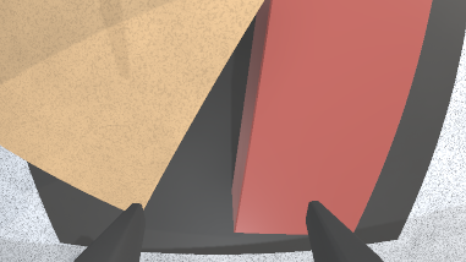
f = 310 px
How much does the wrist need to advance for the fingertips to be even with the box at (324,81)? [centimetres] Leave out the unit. 5.4
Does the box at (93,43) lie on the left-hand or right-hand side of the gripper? left
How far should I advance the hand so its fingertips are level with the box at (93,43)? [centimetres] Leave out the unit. 2.2
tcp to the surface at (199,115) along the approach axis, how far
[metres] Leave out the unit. 0.101
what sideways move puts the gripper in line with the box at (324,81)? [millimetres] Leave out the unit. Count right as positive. 50
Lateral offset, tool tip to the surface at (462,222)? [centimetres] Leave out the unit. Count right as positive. 27.6
